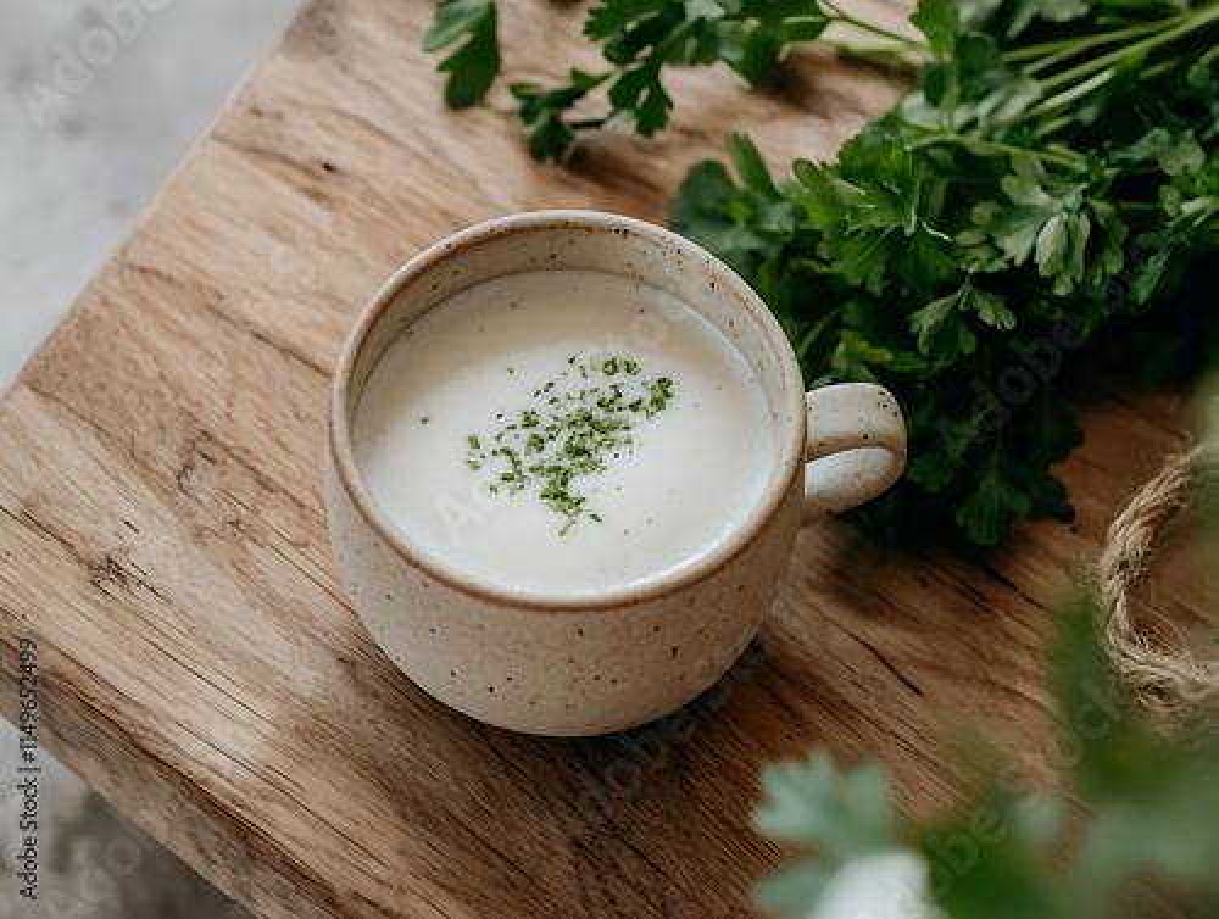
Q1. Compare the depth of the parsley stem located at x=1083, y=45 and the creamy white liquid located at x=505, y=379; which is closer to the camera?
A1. the creamy white liquid

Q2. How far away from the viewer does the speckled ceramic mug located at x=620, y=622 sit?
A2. about 39.5 cm

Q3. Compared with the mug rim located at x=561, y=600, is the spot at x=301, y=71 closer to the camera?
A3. nope

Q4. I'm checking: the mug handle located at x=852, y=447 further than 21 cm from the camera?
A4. yep

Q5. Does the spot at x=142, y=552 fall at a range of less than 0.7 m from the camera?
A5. yep

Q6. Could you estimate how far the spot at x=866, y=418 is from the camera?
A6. about 43.0 cm

